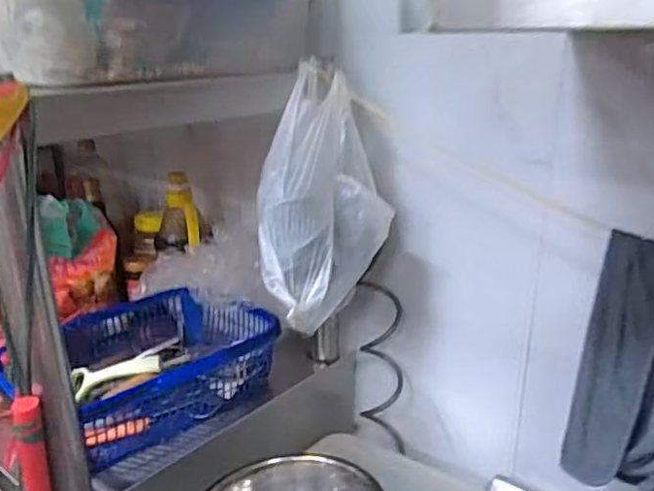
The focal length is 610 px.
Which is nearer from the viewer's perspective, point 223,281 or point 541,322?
point 541,322

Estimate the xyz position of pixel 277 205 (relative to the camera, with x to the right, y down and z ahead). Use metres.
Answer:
(-0.058, -0.047, 0.715)

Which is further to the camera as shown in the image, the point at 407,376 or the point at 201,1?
the point at 407,376

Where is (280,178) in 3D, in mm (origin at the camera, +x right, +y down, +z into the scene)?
(-55, -80, 729)

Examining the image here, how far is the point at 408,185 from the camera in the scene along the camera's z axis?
0.894m

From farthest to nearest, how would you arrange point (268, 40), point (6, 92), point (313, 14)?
point (313, 14), point (268, 40), point (6, 92)

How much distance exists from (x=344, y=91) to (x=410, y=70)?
0.101 meters

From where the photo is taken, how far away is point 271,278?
2.372ft

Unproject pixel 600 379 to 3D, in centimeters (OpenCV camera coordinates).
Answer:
(29.5, 14.5, 66.0)

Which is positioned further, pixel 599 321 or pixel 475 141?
pixel 475 141

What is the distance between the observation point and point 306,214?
0.729m

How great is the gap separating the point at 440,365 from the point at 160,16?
628 millimetres

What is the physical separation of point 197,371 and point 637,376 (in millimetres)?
520

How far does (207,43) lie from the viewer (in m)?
0.725

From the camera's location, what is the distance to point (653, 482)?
25.16 inches

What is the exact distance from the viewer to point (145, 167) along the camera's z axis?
124.8 cm

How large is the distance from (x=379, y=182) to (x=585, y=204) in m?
0.304

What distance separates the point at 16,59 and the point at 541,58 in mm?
569

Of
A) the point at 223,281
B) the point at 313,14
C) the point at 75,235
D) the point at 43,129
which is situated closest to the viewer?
the point at 313,14

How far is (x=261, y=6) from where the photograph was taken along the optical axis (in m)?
0.768

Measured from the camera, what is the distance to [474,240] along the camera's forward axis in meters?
0.855

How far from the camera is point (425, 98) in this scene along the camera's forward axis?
83.7 centimetres

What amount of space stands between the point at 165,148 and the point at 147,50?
22.62 inches
